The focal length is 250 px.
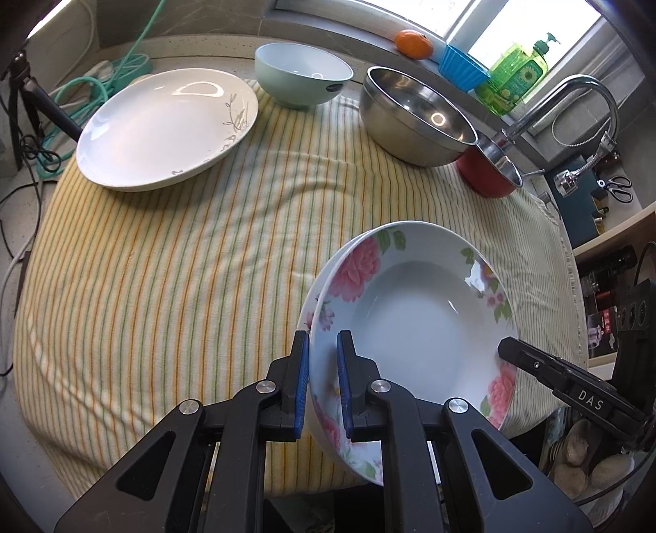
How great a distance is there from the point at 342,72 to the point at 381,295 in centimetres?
25.5

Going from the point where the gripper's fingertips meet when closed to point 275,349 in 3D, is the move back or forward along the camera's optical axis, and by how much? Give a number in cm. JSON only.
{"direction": "forward", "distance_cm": 2.9}

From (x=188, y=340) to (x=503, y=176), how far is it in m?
0.366

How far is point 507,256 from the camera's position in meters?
0.276

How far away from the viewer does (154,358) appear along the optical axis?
0.131 metres

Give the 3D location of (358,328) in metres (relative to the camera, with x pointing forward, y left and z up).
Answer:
(0.147, -0.021, -0.034)

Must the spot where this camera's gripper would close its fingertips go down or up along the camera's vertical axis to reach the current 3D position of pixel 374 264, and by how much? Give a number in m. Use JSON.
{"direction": "up", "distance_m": 0.039}

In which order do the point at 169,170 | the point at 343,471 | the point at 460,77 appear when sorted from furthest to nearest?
the point at 460,77, the point at 169,170, the point at 343,471

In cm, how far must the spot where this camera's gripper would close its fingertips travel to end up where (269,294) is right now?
5.9

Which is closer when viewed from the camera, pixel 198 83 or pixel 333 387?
pixel 333 387

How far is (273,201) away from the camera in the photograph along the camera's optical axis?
7.57 inches

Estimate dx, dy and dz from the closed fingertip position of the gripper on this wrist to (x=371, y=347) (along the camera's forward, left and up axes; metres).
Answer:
(0.021, -0.030, -0.012)

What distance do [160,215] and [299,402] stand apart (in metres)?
0.169

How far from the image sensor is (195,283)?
15.7 cm

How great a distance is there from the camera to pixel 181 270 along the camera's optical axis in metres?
0.156

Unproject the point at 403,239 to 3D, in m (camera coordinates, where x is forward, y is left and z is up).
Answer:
(0.159, -0.052, 0.022)

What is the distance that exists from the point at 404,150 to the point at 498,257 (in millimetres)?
182

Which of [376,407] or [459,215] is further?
[459,215]

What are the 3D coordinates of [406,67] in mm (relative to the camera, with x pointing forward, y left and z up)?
(333, -153, 380)

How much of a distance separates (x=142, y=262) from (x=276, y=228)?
0.107m

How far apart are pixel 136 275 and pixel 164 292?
1.06 inches

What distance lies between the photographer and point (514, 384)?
14.4cm

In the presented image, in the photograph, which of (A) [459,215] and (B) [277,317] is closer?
(B) [277,317]

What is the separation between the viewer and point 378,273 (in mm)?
154

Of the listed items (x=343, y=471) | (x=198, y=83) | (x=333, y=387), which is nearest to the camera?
(x=333, y=387)

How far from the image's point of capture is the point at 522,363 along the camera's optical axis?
0.138 meters

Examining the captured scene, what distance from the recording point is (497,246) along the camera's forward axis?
0.894 feet
